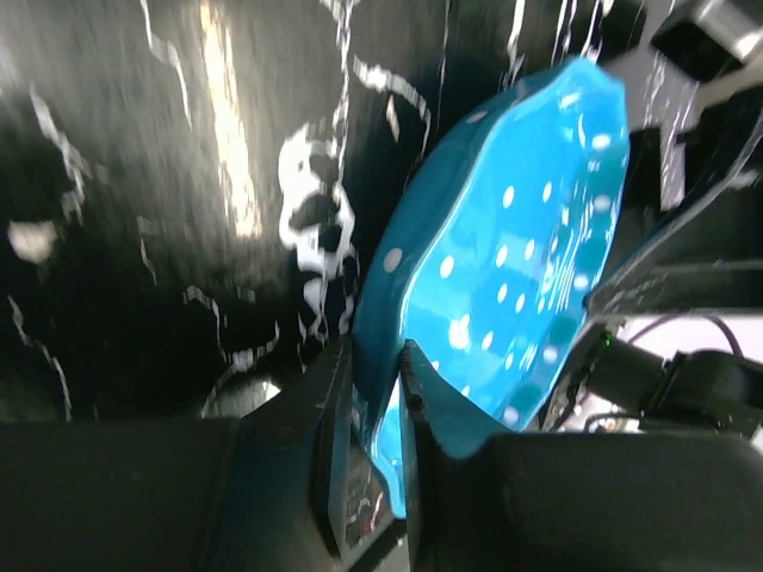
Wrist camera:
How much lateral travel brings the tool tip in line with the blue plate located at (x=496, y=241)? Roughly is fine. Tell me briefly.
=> 5 cm to the right to line up with the blue plate located at (x=496, y=241).
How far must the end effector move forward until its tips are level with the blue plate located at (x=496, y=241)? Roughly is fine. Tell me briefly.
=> It's 6 cm.
